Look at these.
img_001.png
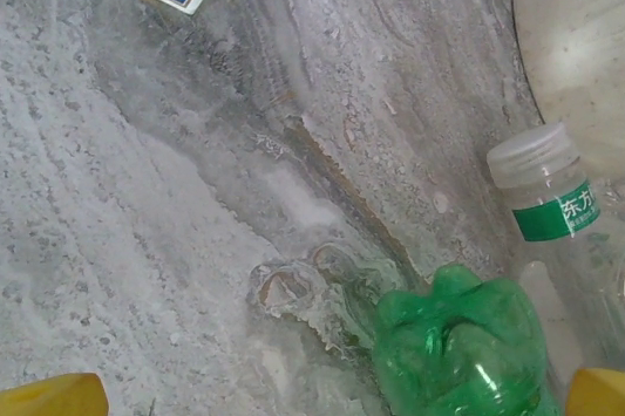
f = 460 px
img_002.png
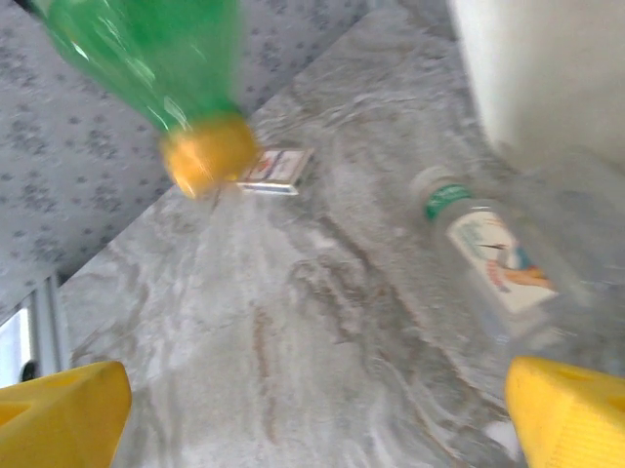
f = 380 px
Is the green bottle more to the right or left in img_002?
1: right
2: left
2

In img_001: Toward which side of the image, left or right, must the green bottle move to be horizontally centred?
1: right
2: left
2

